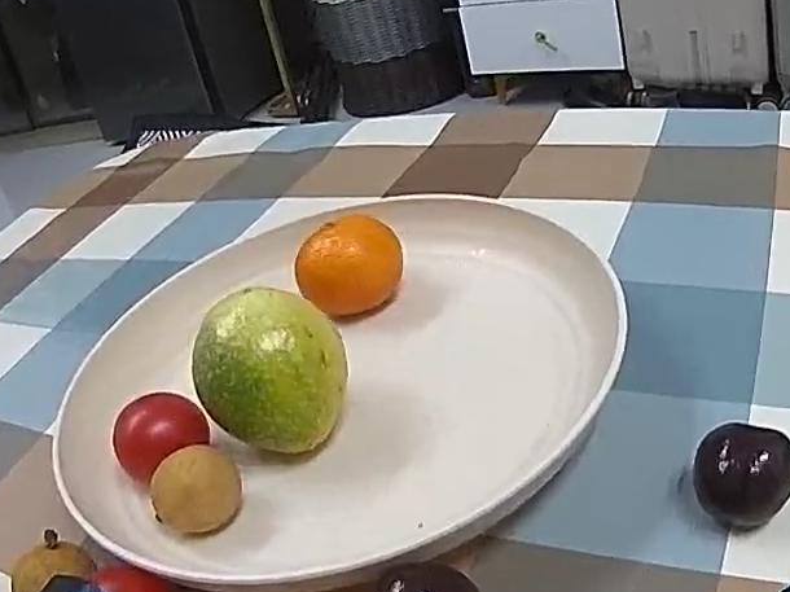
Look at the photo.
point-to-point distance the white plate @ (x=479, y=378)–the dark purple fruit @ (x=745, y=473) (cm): 10
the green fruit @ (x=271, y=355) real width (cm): 5
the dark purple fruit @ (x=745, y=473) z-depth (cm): 19
